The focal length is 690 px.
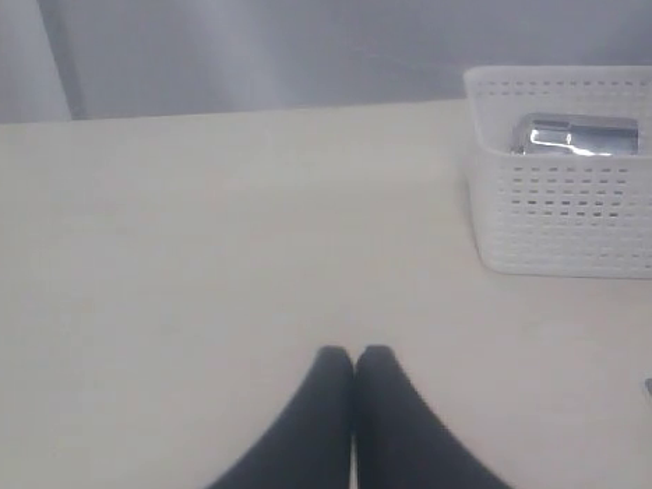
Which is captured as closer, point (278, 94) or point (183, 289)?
point (183, 289)

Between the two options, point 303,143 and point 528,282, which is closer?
point 528,282

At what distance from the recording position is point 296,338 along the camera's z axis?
0.41 meters

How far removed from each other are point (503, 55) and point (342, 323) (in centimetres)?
47.8

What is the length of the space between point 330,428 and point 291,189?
1.559 ft

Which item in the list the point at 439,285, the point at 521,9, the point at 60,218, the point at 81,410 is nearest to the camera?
the point at 81,410

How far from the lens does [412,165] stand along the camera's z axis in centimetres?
58.0

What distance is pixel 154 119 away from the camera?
68.4 cm

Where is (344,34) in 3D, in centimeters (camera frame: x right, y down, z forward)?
(2.0, -23.0, 74.8)

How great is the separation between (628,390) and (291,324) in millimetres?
192

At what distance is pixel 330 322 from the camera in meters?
0.42

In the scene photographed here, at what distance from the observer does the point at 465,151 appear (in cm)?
59.5

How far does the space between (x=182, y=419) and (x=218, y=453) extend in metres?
0.03

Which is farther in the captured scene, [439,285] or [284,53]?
[284,53]

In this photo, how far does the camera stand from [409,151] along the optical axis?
1.978 ft

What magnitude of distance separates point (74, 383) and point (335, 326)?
0.15m

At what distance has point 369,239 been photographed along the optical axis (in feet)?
1.61

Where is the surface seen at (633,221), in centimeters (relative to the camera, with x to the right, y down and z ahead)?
(18.9, -1.4, 41.7)

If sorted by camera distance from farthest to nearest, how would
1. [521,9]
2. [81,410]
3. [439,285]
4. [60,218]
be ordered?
[521,9] > [60,218] > [439,285] > [81,410]

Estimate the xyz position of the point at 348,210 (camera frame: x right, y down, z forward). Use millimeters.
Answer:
(17, -26, 524)

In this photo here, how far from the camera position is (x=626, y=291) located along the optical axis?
1.399ft

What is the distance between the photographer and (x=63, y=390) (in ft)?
1.26

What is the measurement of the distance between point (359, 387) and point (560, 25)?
29.28 inches
